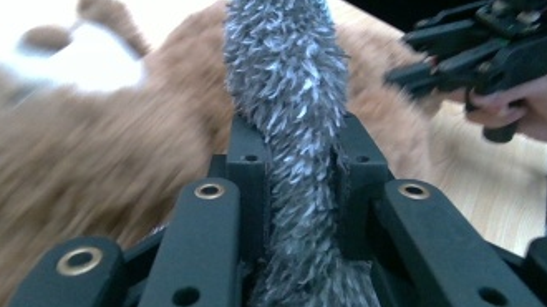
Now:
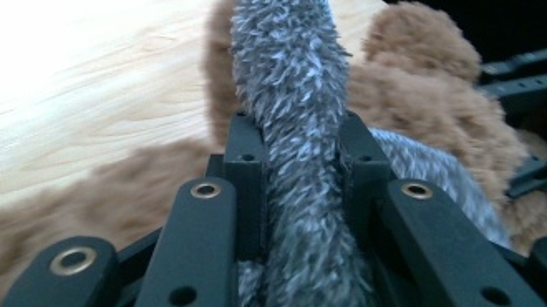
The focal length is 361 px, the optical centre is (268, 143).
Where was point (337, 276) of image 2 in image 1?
moved
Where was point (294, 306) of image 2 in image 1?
moved
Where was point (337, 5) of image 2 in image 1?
hidden
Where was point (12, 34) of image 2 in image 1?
out of view
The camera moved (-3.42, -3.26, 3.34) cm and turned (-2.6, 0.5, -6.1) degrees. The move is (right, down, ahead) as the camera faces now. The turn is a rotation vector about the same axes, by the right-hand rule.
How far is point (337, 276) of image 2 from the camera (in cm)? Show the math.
In image 1: it moved, so can't triangulate
Estimated depth ~ 8.0 cm
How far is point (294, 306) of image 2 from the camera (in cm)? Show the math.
In image 1: it moved, so can't triangulate
Estimated depth ~ 7.8 cm
